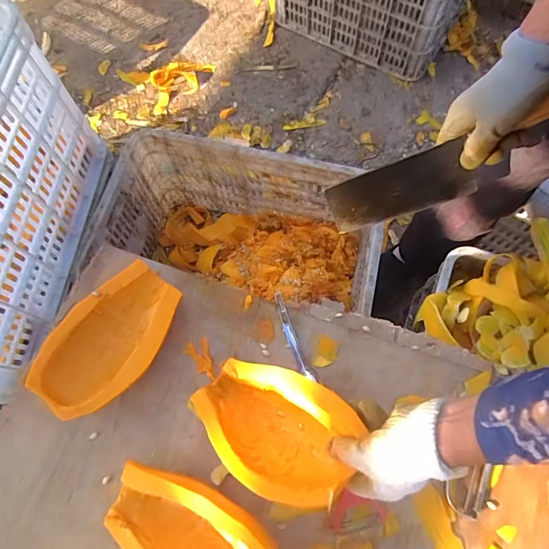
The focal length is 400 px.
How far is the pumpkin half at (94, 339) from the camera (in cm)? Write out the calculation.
Endpoints: (167, 282), (47, 406)
True size ≈ 23.0 cm
Apparent size = √((167 - 47)² + (406 - 282)²) = 173 px
Distance from the camera = focal length × true size / apparent size = 400 × 23.0 / 173 = 53.2 cm
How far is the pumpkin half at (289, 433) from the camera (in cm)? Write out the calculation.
Endpoints: (202, 386), (341, 489)
True size ≈ 20.0 cm
Apparent size = √((341 - 202)² + (489 - 386)²) = 173 px
Distance from the camera = focal length × true size / apparent size = 400 × 20.0 / 173 = 46.2 cm
